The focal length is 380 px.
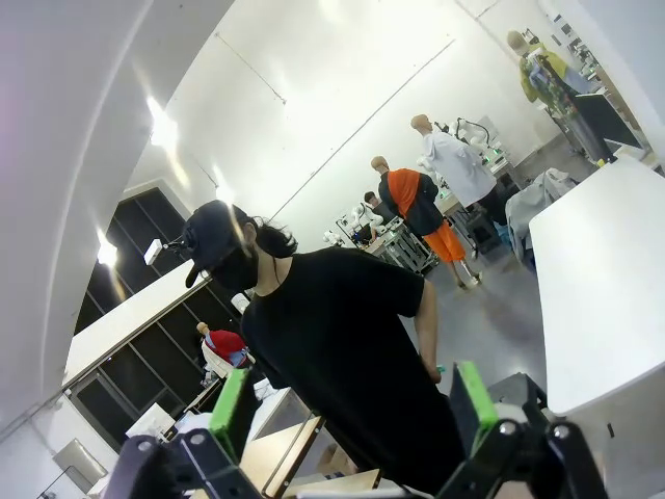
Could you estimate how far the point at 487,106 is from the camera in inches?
194.04

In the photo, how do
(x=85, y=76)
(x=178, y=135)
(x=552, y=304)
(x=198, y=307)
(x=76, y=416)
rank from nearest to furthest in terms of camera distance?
(x=552, y=304) → (x=85, y=76) → (x=76, y=416) → (x=178, y=135) → (x=198, y=307)

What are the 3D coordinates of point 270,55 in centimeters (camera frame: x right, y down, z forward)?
(-96.0, -315.2, 515.7)

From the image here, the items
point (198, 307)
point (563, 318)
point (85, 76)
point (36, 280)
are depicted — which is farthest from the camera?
point (198, 307)

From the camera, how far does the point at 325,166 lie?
18.630 feet

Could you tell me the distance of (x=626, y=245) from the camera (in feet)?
2.763

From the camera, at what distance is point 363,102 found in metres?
5.217

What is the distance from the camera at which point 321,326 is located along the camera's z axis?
91.6 centimetres

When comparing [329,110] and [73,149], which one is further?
[329,110]

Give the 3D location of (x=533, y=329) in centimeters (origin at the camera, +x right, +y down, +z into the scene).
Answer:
(141.4, 49.1, 234.3)

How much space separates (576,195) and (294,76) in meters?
4.904

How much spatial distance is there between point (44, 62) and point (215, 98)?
196.86 inches

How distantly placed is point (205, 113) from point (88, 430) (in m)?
5.455

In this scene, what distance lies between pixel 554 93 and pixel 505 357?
2256mm

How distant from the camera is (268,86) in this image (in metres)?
5.378

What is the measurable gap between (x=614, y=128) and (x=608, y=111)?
14.9 centimetres

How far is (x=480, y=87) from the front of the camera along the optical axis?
4867 mm

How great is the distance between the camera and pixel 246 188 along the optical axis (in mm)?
6085

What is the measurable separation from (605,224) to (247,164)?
561.5 centimetres

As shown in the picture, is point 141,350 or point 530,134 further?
point 141,350

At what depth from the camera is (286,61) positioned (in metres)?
5.165

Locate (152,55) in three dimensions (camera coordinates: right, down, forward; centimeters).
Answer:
(-89.5, -100.9, 151.0)

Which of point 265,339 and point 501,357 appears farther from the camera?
point 501,357
